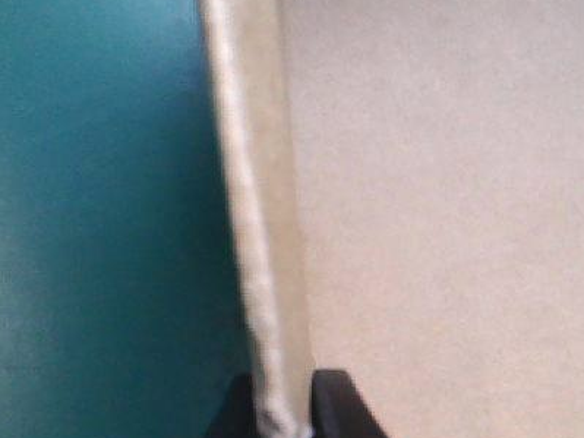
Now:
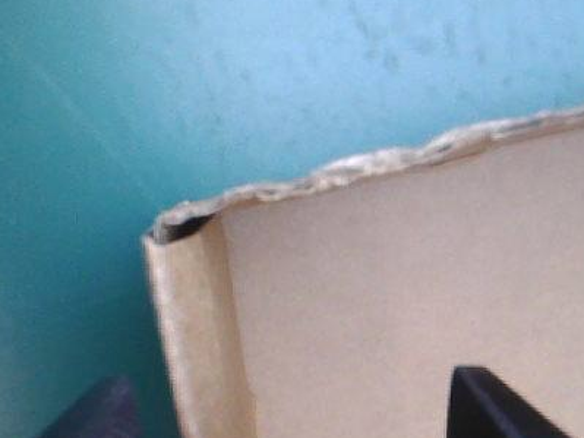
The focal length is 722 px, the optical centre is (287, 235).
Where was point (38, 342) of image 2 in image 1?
[40, 152]
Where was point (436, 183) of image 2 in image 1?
out of view
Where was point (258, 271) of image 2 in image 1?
[318, 80]
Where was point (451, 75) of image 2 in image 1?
out of view
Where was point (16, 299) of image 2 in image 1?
[12, 95]
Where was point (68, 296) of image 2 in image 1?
[77, 96]
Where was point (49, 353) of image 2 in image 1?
[52, 167]
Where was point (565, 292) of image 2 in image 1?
out of view
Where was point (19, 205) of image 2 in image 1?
out of view
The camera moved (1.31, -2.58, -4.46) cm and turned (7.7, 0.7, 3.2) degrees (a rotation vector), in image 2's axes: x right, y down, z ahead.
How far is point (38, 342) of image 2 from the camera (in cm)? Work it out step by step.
Match in image 1: (40, 152)
Lens distortion: small
Corrected for the turn = (40, 152) rotated by (-7.7, -0.7, -3.2) degrees = (30, 263)
Parallax in y = 263 - 342 = -79 px
Pixels from centre = 263 - 235 = 28 px
Depth = (focal length * move down - pixels from centre * move ahead) / parallax = (722 * (-2.58) - 28 * (-4.46)) / (-79) = (-1862.76 - (-124.88)) / (-79) = -1737.88 / (-79) = 22.0 cm
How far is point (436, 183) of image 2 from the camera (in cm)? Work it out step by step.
Match in image 1: out of view, so can't triangulate
Depth by eye: about 23.0 cm
